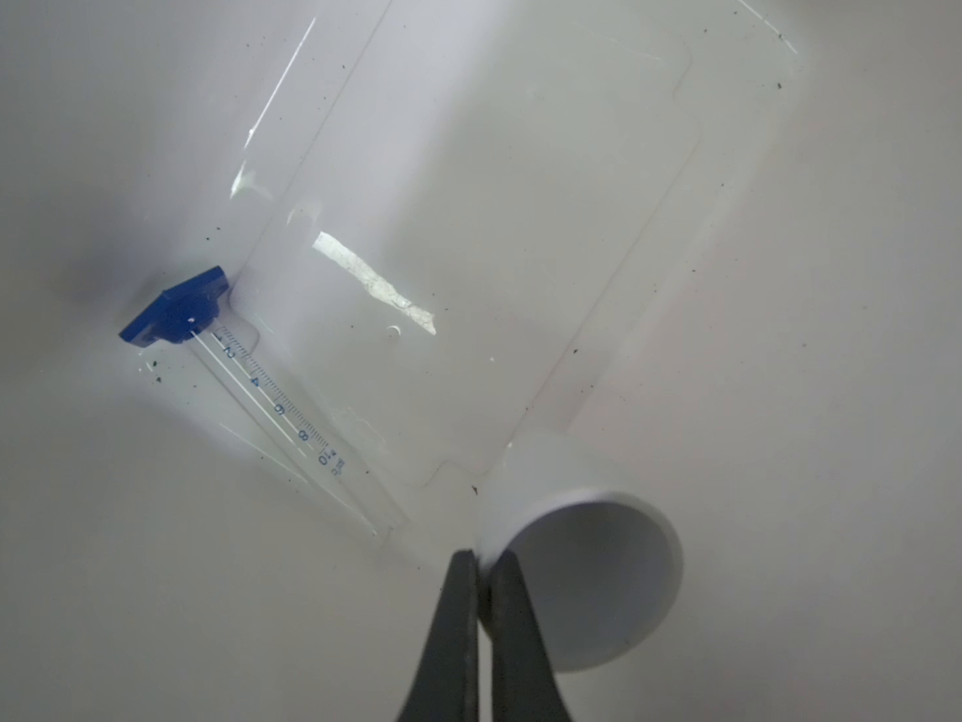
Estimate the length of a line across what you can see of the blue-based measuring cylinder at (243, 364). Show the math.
True size ≈ 10.7 cm
Opposite edges: (160, 294), (372, 472)
Apparent size = √((372 - 160)² + (472 - 294)²) = 277 px
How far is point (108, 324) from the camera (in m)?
0.191
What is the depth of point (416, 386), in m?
0.200
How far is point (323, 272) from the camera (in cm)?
19.3
